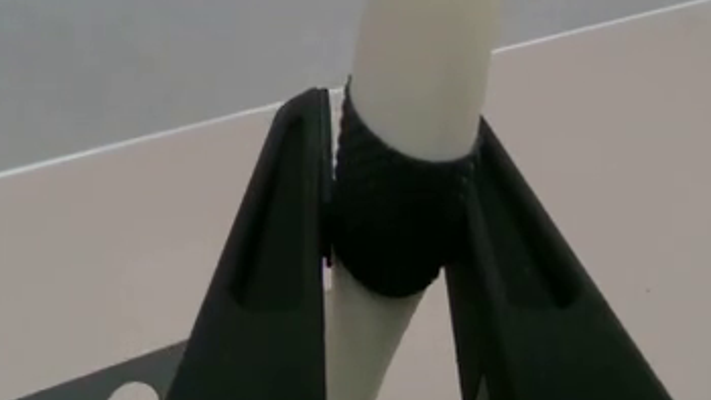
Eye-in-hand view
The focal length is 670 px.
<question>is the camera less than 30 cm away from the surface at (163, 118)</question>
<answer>No</answer>
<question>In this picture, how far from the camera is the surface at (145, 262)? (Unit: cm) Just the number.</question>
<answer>45.6</answer>
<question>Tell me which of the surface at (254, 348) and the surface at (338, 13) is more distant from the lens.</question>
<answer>surface at (338, 13)</answer>
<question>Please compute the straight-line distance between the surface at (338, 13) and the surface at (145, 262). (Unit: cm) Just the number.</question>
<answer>25.1</answer>
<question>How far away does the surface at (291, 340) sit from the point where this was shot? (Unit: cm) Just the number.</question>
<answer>7.3</answer>
